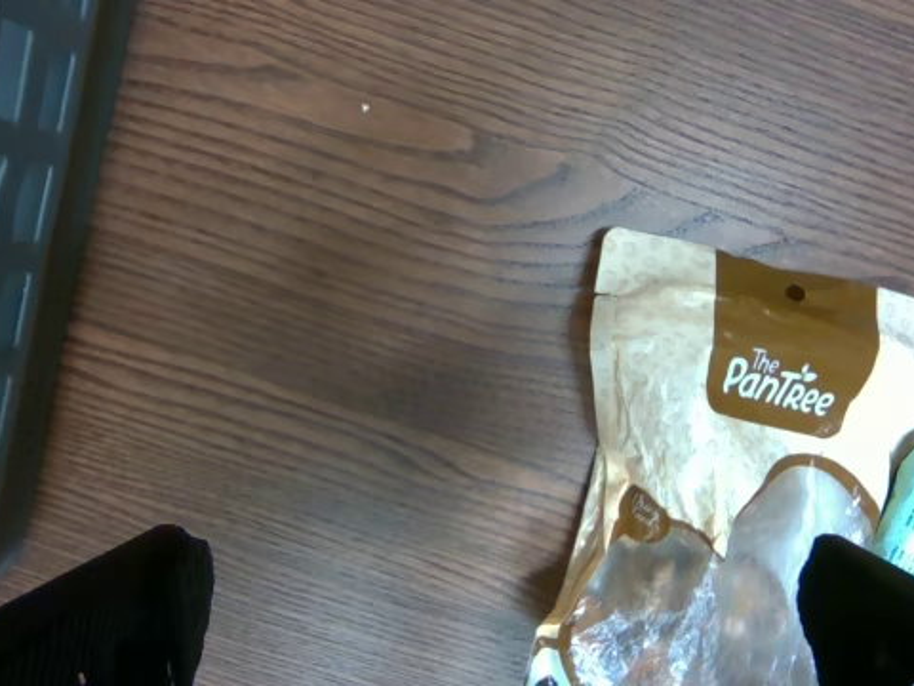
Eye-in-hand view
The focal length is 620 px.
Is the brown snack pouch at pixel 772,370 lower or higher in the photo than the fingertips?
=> higher
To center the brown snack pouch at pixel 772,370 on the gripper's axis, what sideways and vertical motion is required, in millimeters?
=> 101 millimeters right and 36 millimeters down
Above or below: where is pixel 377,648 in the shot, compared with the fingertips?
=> below
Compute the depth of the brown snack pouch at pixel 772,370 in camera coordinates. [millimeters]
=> 227 millimeters
